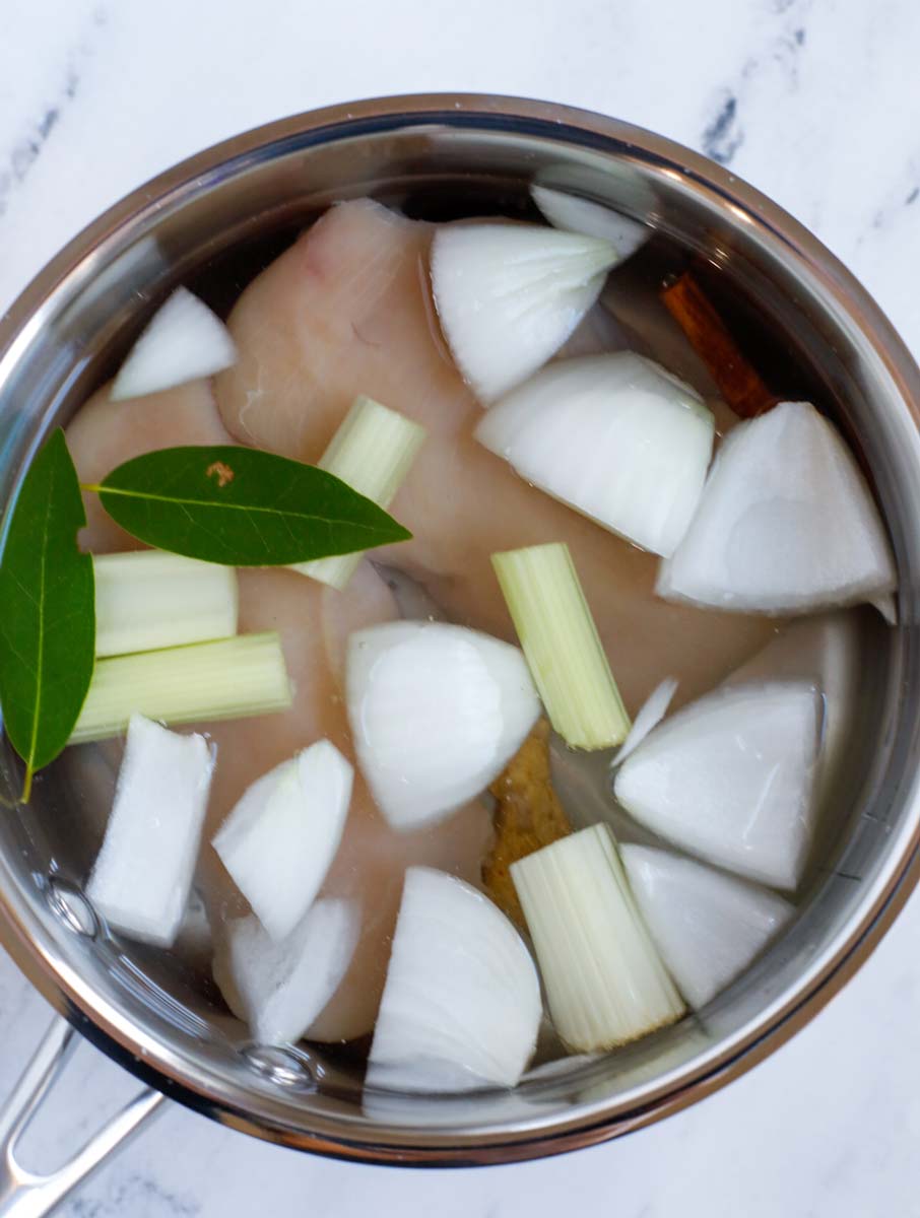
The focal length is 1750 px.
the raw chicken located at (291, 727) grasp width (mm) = 76
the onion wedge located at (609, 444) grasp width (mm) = 49
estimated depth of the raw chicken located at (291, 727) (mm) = 400
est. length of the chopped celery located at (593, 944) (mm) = 48
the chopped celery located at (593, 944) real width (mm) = 25
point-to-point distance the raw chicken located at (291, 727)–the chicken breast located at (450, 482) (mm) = 67
